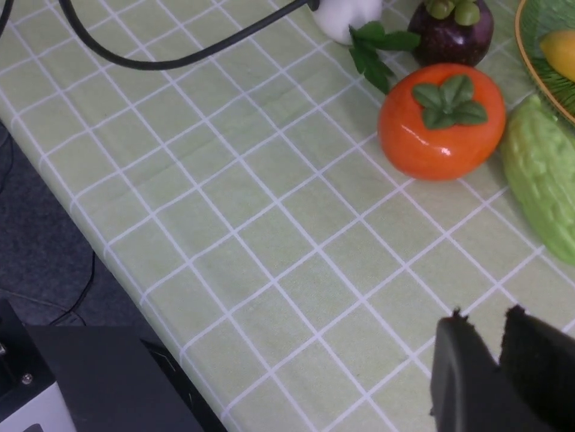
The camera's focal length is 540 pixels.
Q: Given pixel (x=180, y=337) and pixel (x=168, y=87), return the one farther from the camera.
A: pixel (x=168, y=87)
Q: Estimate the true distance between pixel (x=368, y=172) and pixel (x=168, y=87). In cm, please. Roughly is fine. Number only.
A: 18
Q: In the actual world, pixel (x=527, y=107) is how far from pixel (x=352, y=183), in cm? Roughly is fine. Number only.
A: 13
